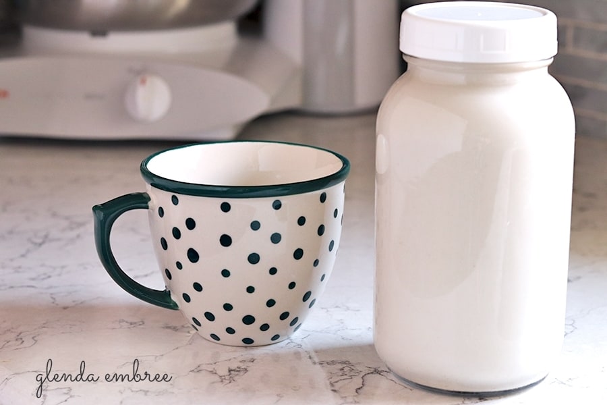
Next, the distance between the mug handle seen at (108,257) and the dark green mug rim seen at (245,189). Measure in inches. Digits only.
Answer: 3.8
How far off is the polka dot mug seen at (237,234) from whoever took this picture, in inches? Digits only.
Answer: 27.3
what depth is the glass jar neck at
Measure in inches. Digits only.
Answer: 25.0
